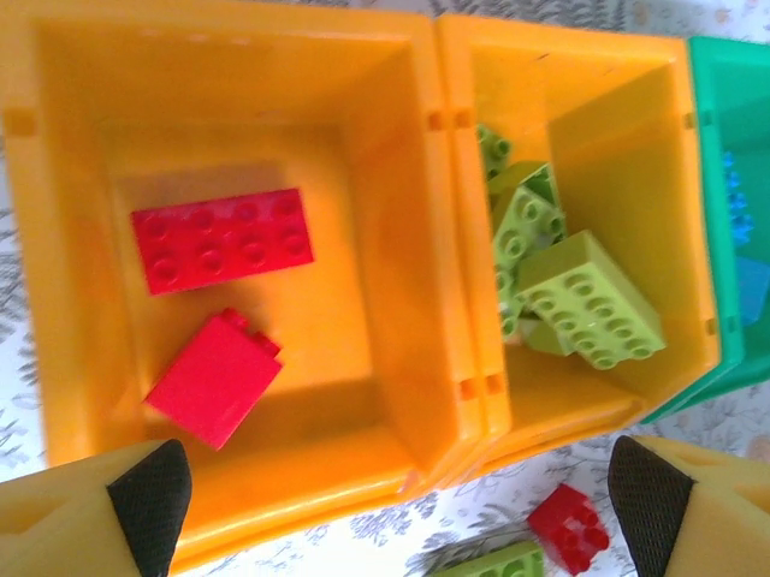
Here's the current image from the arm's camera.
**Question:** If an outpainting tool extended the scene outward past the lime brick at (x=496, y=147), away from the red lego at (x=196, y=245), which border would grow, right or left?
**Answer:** right

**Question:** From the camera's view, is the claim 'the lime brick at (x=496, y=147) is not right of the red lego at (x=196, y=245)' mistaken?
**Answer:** yes

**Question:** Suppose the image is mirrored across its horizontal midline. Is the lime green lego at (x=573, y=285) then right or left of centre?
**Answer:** right

